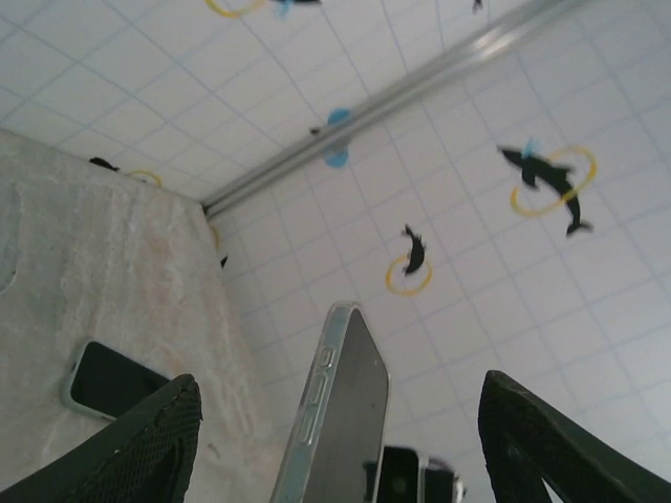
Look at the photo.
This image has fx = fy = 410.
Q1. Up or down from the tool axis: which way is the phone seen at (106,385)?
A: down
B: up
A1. A

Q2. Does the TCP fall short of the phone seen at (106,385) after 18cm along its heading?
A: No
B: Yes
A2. B

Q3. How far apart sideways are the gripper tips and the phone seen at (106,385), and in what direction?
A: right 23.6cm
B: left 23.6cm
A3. B

